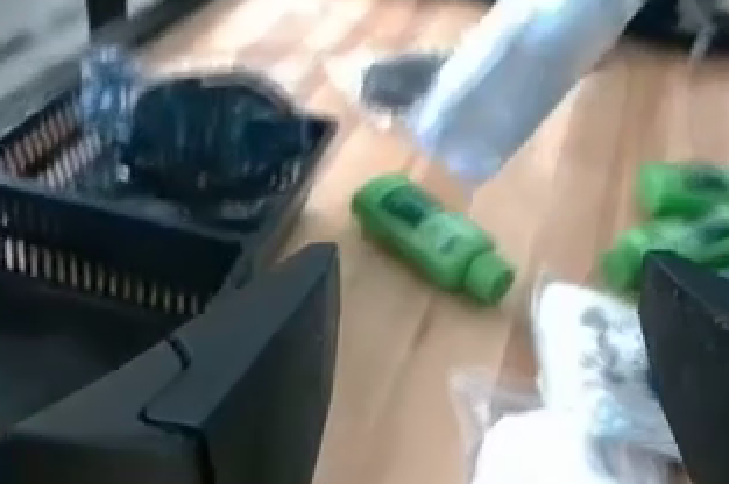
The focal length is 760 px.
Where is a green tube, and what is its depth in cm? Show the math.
Location: (434, 238)
Edges: (362, 187), (506, 291)
Size in the image = sqrt((506 - 362)^2 + (291 - 187)^2) = 178 px
Real size: about 10.1 cm
Distance = focal length * real size / size in the image = 760 * 10.1 / 178 = 43.1 cm
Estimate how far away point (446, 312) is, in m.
0.39
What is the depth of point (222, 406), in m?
0.06
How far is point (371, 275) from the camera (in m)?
0.41
